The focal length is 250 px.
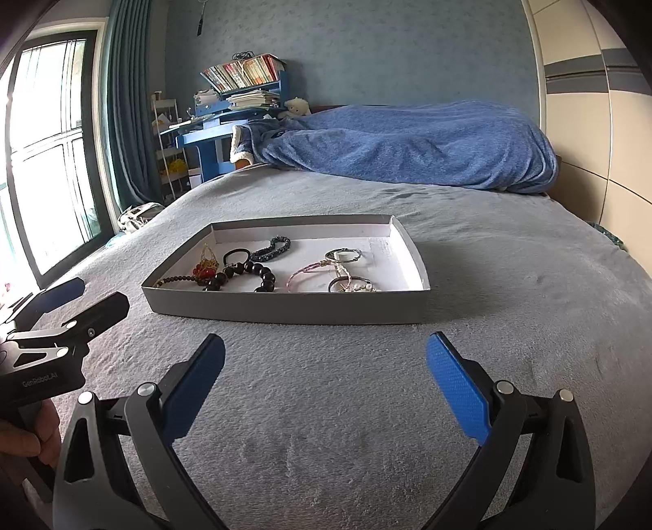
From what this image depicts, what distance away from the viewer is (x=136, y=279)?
1.000 feet

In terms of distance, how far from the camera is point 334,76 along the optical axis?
53.51 inches

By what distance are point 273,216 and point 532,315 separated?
0.475m

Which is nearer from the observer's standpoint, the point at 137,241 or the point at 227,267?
the point at 227,267

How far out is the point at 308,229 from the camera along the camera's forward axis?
37.3cm

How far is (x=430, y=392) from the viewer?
0.492ft

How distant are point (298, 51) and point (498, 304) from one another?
6.389 ft

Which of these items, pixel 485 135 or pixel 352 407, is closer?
pixel 352 407

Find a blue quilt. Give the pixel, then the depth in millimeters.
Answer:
(408, 143), 826 millimeters

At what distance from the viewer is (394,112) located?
969 mm

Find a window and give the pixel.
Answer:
(45, 155)

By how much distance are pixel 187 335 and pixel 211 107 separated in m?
1.949

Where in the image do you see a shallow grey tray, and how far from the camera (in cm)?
[285, 312], 21.3 cm

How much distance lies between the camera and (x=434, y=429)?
0.407 feet

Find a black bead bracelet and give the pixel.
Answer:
(249, 275)

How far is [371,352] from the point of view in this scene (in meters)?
0.189

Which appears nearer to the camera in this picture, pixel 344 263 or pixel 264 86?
pixel 344 263

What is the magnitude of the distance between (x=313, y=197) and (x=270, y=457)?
22.01 inches

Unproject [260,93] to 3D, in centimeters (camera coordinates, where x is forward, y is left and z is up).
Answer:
(106.2, 33.0, 91.5)

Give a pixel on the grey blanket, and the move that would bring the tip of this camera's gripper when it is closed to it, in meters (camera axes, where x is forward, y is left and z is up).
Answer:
[509,326], offset (0.061, -0.182, -0.021)

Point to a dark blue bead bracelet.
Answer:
(271, 248)

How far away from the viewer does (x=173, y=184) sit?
1863 mm

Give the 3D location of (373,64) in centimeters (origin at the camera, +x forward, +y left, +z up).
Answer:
(125.4, -34.3, 136.6)
